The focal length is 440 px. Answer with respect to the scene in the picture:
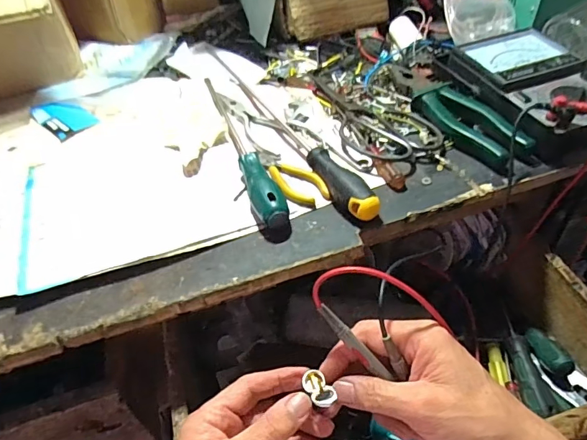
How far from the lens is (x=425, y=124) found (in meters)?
0.470

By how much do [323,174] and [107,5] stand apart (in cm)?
43.7

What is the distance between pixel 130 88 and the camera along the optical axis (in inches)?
22.42

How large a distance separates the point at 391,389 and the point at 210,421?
124 millimetres

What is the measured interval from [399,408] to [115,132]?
42.3 centimetres

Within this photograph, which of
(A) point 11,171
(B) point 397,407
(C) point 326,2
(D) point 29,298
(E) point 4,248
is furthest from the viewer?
(C) point 326,2

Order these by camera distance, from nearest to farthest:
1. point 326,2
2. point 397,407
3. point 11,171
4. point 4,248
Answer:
point 397,407, point 4,248, point 11,171, point 326,2

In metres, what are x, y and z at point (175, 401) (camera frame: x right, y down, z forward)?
(-0.101, 0.157, 0.377)

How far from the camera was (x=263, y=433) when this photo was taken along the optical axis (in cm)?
28.1

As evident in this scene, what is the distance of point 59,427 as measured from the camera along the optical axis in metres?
0.367

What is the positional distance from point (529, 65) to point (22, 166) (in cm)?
55.5

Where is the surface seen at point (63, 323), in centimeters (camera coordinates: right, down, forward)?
(-17.5, 7.9, 33.3)

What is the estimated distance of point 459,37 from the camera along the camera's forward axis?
0.563 meters

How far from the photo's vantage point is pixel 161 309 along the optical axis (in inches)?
13.36

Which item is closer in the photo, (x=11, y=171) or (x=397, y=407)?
(x=397, y=407)

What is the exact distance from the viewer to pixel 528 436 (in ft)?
0.879

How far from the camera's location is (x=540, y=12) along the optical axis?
0.527 m

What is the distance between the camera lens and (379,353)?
0.308 metres

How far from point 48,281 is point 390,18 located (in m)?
0.529

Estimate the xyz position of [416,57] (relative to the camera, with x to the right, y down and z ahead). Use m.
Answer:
(0.155, -0.205, 0.552)

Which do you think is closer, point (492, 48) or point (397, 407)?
point (397, 407)

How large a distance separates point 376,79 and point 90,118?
359mm

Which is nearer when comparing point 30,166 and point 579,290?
point 579,290
